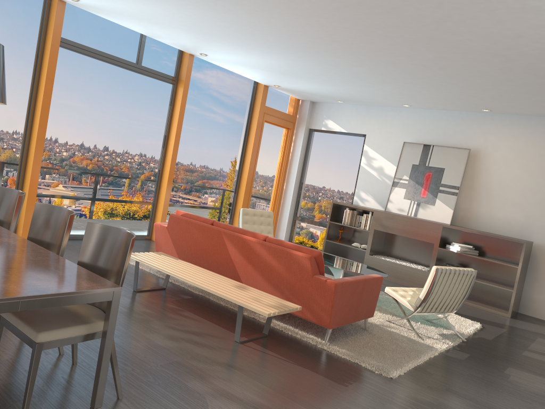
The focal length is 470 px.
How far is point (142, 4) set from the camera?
5.54m

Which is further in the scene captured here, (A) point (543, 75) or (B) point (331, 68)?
(B) point (331, 68)

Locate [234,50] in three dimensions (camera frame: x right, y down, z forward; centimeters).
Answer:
(-56, -220, 696)

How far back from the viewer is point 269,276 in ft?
15.2

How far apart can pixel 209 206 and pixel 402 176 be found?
362 cm

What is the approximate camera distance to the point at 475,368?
14.8ft

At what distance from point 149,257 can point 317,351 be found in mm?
2048

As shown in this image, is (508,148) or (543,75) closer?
(543,75)

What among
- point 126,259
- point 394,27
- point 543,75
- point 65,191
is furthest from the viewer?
point 65,191

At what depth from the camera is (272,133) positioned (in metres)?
9.89

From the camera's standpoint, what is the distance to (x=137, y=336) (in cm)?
378

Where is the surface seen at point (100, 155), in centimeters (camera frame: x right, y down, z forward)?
(-255, -66, 701)

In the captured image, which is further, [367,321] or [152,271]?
[152,271]

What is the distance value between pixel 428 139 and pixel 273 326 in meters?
5.45

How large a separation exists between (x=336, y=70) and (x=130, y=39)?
3.11 meters

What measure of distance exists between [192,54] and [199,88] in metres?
0.69

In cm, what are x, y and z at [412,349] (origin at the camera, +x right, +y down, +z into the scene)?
(136, 146, 461)

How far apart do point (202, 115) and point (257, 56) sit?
1.83 meters

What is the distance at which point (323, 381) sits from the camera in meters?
3.59

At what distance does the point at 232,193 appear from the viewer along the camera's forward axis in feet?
30.8

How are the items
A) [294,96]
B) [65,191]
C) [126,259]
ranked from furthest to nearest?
1. [294,96]
2. [65,191]
3. [126,259]

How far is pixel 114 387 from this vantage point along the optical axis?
9.62 feet

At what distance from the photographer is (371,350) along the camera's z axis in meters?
4.37
